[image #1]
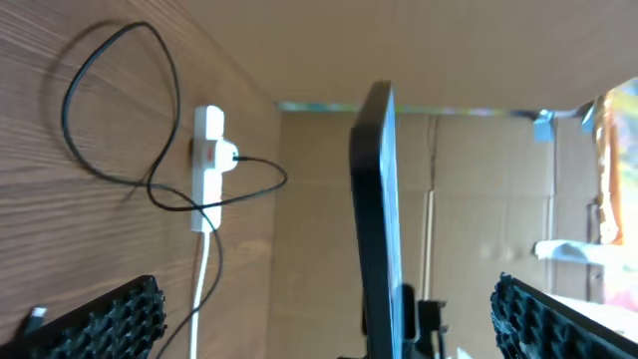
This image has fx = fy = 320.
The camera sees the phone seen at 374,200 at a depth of 7.8 cm.
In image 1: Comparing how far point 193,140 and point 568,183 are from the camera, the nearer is point 193,140.
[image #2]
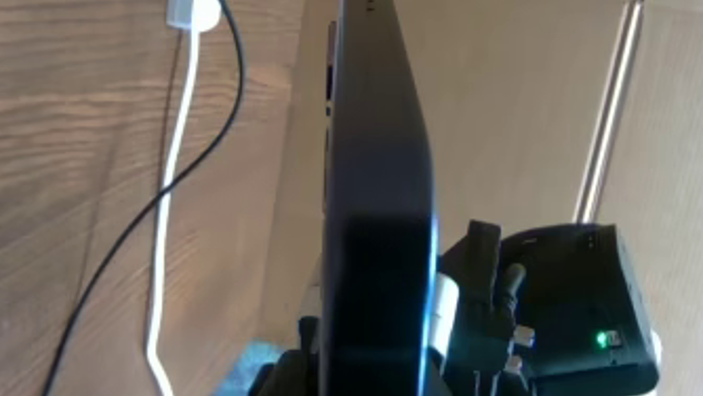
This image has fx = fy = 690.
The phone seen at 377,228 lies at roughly 6.1 cm from the camera.
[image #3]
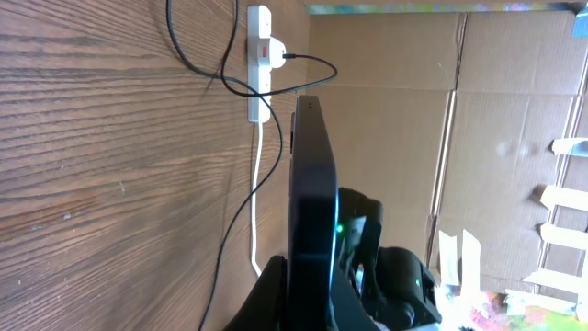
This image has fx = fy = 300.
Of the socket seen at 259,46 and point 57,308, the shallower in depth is point 57,308.
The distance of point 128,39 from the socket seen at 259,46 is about 26.5 cm.
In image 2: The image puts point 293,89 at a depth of 97.9 cm.
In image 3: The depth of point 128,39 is 28.8 cm.
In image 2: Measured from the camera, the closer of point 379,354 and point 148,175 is point 379,354.
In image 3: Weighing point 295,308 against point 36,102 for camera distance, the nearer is point 295,308.
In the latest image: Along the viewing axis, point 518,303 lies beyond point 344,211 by 59.3 cm.
